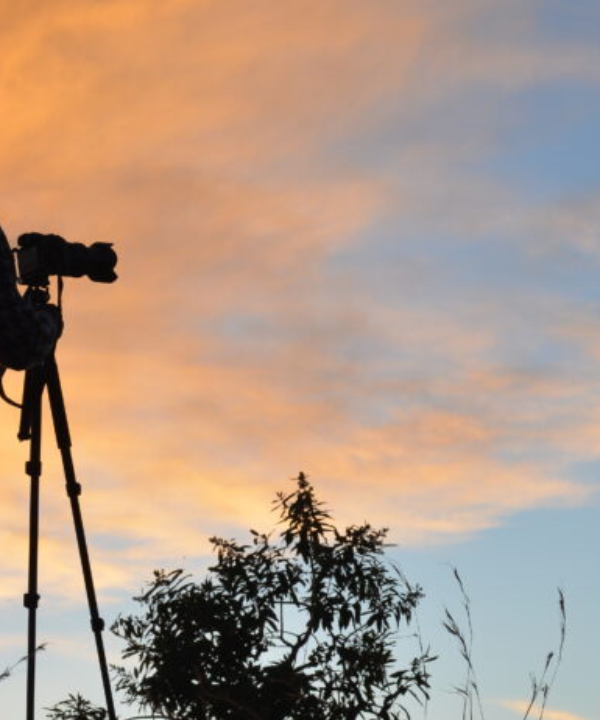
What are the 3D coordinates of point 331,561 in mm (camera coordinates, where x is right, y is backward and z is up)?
(410, -15893, -2652)

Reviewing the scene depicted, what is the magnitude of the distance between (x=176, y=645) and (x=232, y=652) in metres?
0.87

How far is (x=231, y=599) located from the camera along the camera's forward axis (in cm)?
1644

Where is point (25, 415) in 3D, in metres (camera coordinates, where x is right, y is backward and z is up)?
(-1.24, -5.48, -0.25)

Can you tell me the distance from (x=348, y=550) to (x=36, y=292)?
10838mm

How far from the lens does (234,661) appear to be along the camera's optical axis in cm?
1625

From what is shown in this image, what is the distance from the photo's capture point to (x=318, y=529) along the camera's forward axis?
15.8 meters

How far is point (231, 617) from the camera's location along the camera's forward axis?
16.3 meters

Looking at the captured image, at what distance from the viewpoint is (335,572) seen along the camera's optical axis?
52.3 ft

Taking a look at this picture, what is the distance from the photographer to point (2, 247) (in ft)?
16.4

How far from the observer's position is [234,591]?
1645 cm

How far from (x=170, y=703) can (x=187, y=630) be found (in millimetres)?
3536

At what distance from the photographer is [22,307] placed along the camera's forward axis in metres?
4.99

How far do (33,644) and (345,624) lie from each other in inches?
445

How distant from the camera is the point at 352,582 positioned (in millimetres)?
15938

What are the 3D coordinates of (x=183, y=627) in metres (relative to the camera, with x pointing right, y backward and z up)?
(-1.57, -16.17, -3.58)

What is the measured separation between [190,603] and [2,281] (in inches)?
470
